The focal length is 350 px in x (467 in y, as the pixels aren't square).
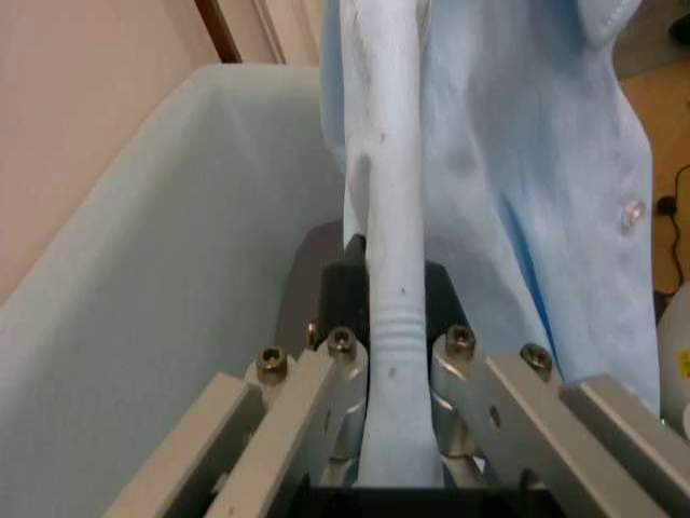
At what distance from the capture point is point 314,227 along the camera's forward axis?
32.62 inches

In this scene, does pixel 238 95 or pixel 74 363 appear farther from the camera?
pixel 238 95

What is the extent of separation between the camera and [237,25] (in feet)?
3.422

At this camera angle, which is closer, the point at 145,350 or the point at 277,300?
the point at 145,350

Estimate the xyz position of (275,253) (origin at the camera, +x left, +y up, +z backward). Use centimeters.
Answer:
(14.8, 1.5, -79.1)

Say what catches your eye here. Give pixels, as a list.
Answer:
- shirt (485, 162)

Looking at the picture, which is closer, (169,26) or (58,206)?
(58,206)

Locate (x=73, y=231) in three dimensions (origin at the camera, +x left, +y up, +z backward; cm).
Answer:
(37.1, 3.2, -48.1)

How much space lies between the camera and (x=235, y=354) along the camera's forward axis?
2.171 feet

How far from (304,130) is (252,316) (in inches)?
12.12

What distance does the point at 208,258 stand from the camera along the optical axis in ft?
2.072

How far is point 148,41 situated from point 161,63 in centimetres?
3.8

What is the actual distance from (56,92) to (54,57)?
4.2cm

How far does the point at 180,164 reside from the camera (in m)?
0.610

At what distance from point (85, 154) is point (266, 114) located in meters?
0.323

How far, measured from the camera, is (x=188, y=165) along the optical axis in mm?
623

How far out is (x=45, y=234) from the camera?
509mm

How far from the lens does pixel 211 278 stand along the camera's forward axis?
2.075 feet
